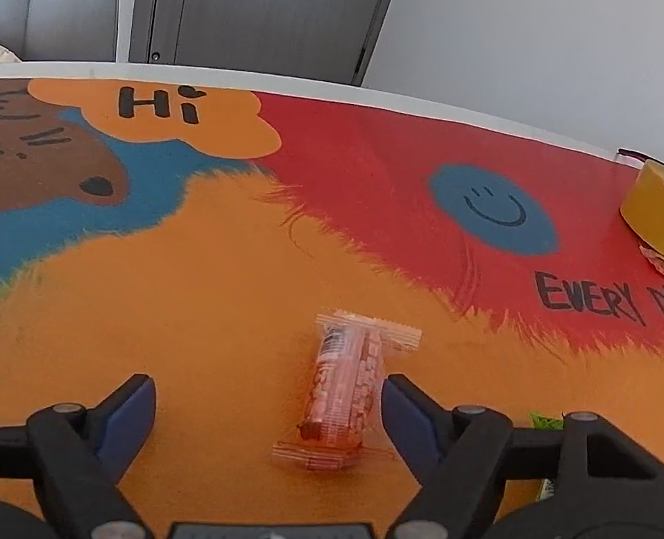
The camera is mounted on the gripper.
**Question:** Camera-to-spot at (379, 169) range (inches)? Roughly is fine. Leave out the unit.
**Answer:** 12

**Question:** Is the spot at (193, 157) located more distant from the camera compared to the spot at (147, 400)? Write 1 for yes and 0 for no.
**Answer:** 1

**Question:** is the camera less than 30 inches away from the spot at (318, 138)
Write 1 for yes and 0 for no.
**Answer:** 1

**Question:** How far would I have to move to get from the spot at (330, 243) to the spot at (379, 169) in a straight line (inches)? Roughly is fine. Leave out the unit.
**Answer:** 3

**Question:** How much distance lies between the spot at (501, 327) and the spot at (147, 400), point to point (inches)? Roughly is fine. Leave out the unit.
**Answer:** 7

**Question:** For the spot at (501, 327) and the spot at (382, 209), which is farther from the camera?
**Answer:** spot at (382, 209)

